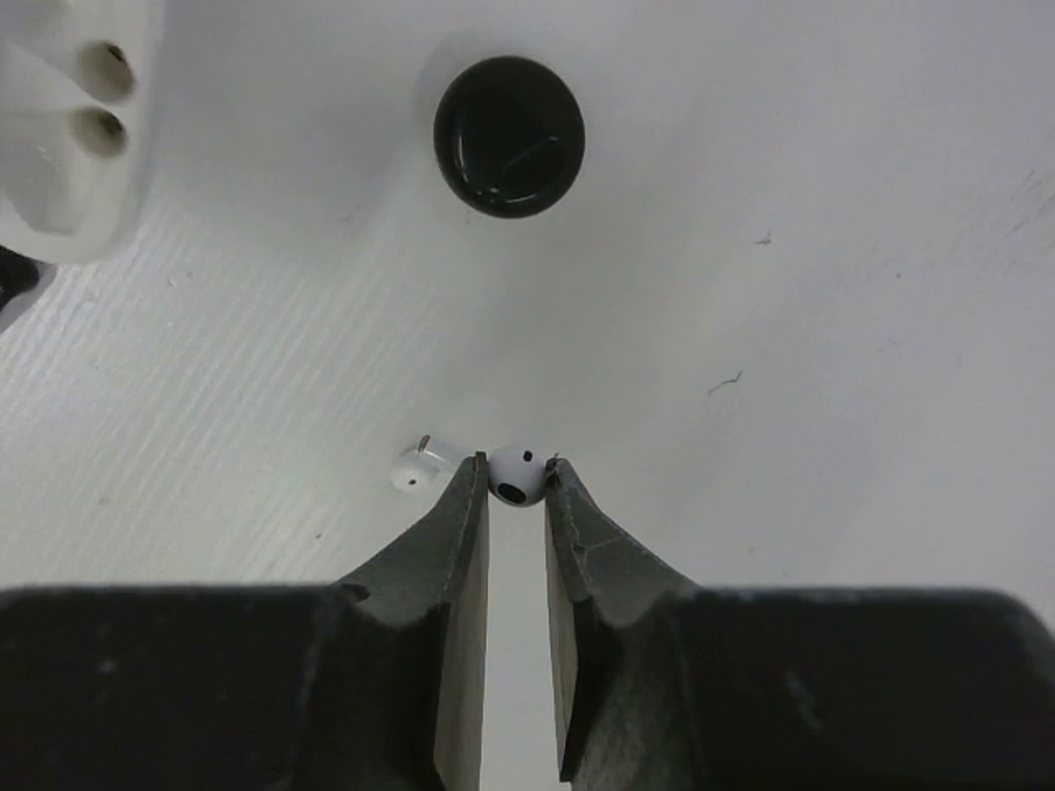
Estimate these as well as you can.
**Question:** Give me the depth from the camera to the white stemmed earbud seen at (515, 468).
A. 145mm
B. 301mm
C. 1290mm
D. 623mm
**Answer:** A

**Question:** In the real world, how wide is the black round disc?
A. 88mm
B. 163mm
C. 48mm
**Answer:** C

